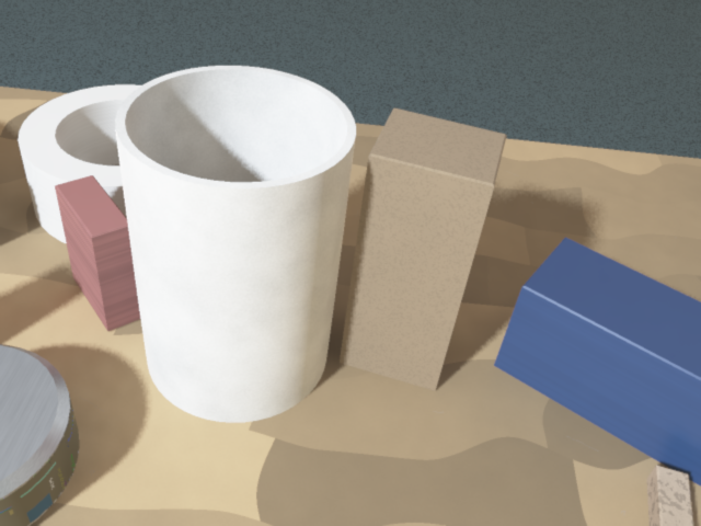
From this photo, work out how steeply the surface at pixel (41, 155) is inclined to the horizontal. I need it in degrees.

0

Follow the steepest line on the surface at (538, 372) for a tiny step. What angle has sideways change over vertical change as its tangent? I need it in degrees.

0

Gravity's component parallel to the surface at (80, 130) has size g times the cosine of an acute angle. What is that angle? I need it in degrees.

0

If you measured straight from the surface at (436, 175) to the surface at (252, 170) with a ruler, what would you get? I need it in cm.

10.5

